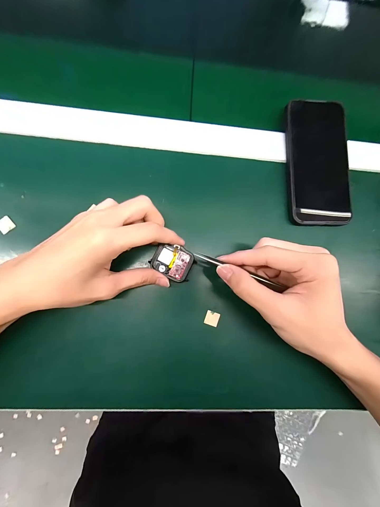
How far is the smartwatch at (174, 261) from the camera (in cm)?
23.9
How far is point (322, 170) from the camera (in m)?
0.26
